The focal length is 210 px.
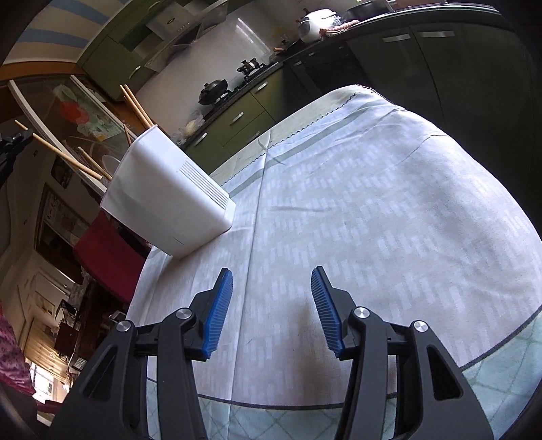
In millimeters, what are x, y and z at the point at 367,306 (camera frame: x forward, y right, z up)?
(103, 56, -47)

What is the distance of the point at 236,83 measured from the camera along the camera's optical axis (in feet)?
5.72

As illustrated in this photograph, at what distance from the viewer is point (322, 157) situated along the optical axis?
0.22 meters

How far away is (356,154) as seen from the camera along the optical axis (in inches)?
7.39

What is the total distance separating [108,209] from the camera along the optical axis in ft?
0.76

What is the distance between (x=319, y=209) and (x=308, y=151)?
11.0 cm

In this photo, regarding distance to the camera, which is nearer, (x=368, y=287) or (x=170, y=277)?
(x=368, y=287)

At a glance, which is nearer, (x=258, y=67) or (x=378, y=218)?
(x=378, y=218)

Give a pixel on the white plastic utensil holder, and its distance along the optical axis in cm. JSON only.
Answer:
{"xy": [163, 200], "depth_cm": 22.4}

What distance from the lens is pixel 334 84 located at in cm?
105.0

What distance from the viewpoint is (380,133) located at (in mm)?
179

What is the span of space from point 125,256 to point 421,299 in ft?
4.52

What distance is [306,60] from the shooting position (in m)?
1.04

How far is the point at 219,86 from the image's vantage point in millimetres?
1498

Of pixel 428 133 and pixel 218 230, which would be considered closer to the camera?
pixel 428 133

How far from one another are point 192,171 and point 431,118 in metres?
0.90

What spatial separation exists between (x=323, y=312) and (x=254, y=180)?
24.5 centimetres

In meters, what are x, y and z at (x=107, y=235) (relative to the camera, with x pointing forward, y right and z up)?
(0.967, -0.961, -0.071)
